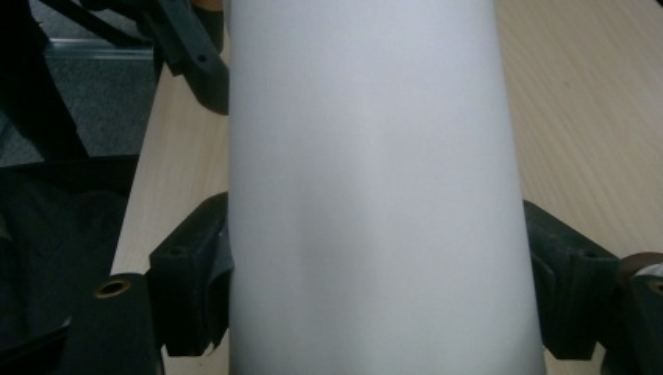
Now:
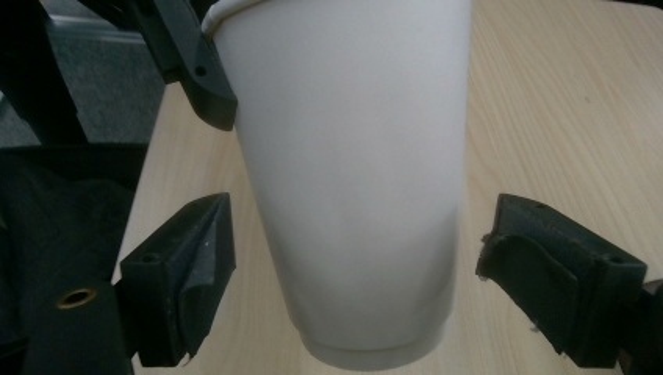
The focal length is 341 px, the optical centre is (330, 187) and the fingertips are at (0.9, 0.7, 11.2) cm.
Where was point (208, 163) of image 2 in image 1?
[197, 165]
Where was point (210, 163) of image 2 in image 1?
[198, 164]
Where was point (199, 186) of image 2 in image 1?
[188, 190]
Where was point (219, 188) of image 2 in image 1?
[207, 189]
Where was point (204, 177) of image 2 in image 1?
[192, 179]
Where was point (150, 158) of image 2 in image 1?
[141, 164]
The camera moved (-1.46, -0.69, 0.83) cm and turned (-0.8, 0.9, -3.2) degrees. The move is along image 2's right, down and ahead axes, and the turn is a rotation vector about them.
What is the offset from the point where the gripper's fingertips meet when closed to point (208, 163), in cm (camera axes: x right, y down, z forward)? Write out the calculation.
Match in image 1: (197, 165)
Lens distortion: small
With the camera's turn undone = (197, 165) rotated by (0.8, -0.9, 3.2) degrees = (192, 152)
Parallax in x = 192 - 208 = -16 px
Pixels from centre = 192 - 330 = -138 px
Depth = (focal length * move right - pixels from centre * move ahead) / parallax = (341 * (-1.46) - (-138) * 0.83) / (-16) = (-497.86 - (-114.54)) / (-16) = -383.32 / (-16) = 24.0 cm
Right of the camera = (x - centre x) * depth / focal length = (208 - 330) * 24.0 / 341 = -8.6 cm
Down from the camera = (y - centre y) * depth / focal length = (163 - 187) * 24.0 / 341 = -1.7 cm
Offset = (right, down, depth) - fingertips = (-8.6, -1.7, 24.0) - (0.9, 0.7, 11.2) = (-9.5, -2.4, 12.8) cm
Between the fingers? no
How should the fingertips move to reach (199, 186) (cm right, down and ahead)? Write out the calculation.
Match in image 1: (188, 190)
Lens distortion: small
With the camera's turn undone = (188, 190) rotated by (0.8, -0.9, 3.2) degrees = (182, 177)
Parallax in x = 182 - 199 = -17 px
Pixels from centre = 182 - 330 = -148 px
Depth = (focal length * move right - pixels from centre * move ahead) / parallax = (341 * (-1.46) - (-148) * 0.83) / (-17) = (-497.86 - (-122.84)) / (-17) = -375.02 / (-17) = 22.1 cm
Right of the camera = (x - centre x) * depth / focal length = (199 - 330) * 22.1 / 341 = -8.5 cm
Down from the camera = (y - centre y) * depth / focal length = (186 - 187) * 22.1 / 341 = -0.1 cm
Offset = (right, down, depth) - fingertips = (-8.5, -0.1, 22.1) - (0.9, 0.7, 11.2) = (-9.4, -0.8, 10.9) cm
Between the fingers? no
